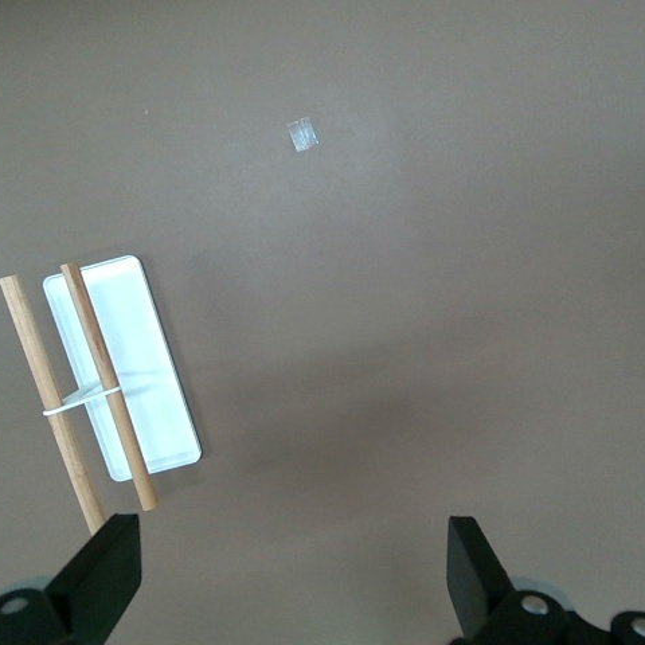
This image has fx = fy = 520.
Along the hand's own axes, what displacement gets it to the wooden rod located at 12,289?
A. left by 0.254 meters, up by 0.070 meters and forward by 0.273 meters B. left by 0.254 meters, down by 0.070 meters and forward by 0.273 meters C. right by 0.254 meters, down by 0.070 meters and forward by 0.273 meters D. right by 0.254 meters, up by 0.070 meters and forward by 0.273 meters
Answer:
A
